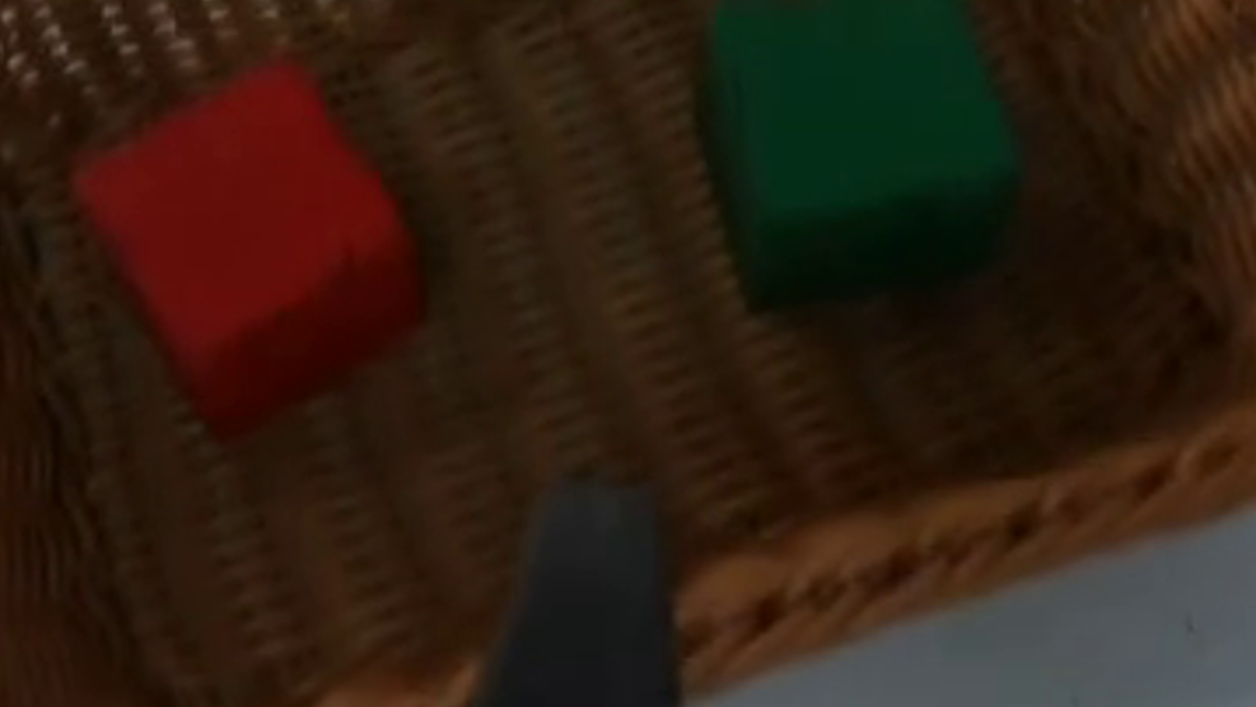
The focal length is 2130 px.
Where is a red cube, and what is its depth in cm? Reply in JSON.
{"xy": [253, 232], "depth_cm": 40.4}
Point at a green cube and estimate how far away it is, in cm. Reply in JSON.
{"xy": [862, 148], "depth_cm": 40.7}
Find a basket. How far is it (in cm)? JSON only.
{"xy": [138, 621], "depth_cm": 42.1}
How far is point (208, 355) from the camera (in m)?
0.40
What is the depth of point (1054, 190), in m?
0.46
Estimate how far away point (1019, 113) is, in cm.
46.5
